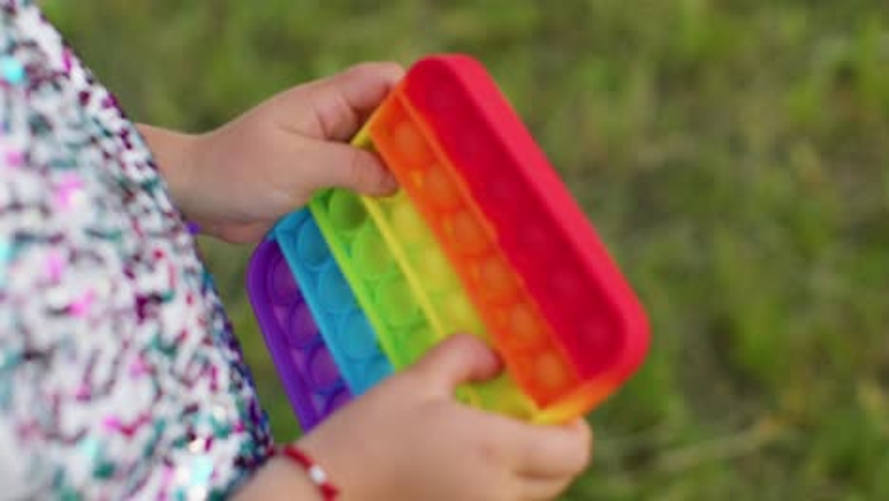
Question: Can the hand, opened 8.6 cm, get around the rainbow fidget toy @ [447, 264]? (yes/no)
Answer: no

Question: depth from camera for the rainbow fidget toy @ [447, 264]
(in cm) Roughly is fine. Reply in plain English.
Answer: In camera coordinates, the rainbow fidget toy @ [447, 264] has a depth of 64 cm.

